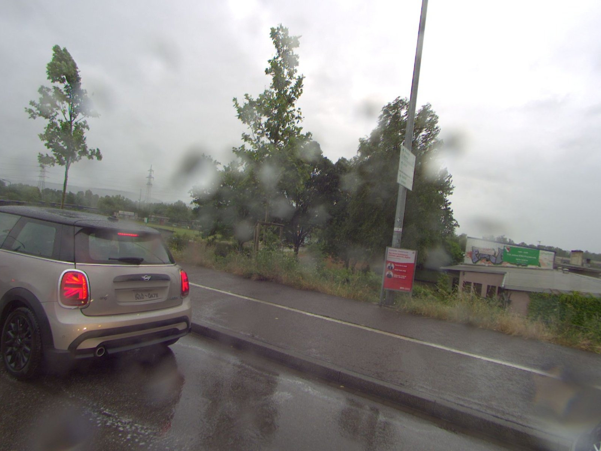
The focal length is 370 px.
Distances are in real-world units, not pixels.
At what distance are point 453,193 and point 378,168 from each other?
77.3ft

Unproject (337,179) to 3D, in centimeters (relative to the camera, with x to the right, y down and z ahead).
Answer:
(389, -466, 3962)

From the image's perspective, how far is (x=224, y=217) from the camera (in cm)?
4289

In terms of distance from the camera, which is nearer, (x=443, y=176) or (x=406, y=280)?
(x=406, y=280)

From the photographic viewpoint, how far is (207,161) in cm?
4327

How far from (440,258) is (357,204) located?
24789 mm

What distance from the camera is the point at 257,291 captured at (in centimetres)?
806

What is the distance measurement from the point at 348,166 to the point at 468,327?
33779 millimetres

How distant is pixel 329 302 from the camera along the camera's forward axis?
7.74 m

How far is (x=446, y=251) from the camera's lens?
51.3m

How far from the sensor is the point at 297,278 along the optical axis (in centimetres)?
910

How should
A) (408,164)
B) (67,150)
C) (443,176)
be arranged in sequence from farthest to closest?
(443,176), (67,150), (408,164)

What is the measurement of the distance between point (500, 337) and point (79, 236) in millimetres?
6707

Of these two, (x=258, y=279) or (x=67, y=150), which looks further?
(x=67, y=150)

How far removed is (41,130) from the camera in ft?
66.6

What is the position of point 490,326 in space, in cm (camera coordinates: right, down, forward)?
(366, 187, 724)

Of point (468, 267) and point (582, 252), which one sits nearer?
point (468, 267)

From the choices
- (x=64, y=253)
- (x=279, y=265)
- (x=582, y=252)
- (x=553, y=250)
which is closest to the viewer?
(x=64, y=253)

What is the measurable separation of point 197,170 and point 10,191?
25.0 metres

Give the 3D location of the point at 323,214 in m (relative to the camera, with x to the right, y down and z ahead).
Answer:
(2.46, -1.17, 39.47)

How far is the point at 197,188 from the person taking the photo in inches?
1679

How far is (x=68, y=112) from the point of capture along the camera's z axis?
55.2 feet

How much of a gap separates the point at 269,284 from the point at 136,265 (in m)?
5.71
